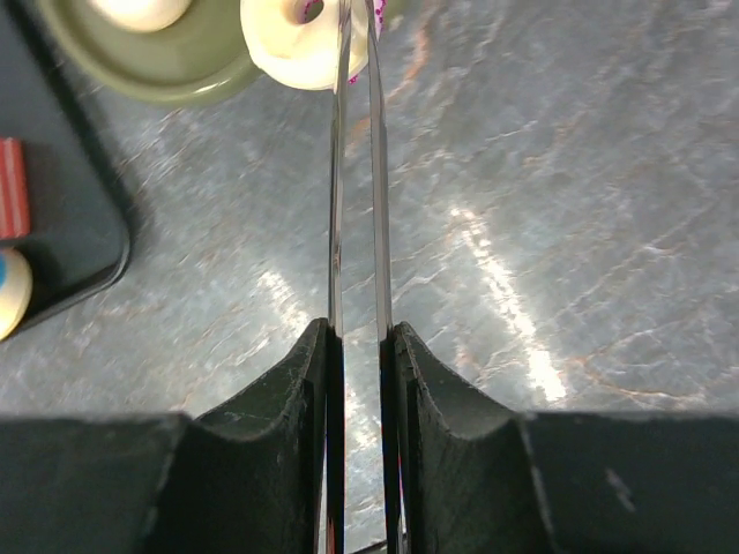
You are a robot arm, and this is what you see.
- Please determine how far apart the point at (178, 203) and the point at (602, 354) are. (Unit: millimetres) Number only.
= 303
- From where this photo was taken, how far away is the point at (602, 354) in millimetres? Number only.
= 297
- Please determine how far apart the point at (614, 405) and the point at (576, 293) are. (Unit: millimetres) Number only.
= 83
- Depth reading at the point at (614, 405) in millimetres? Number only.
= 303
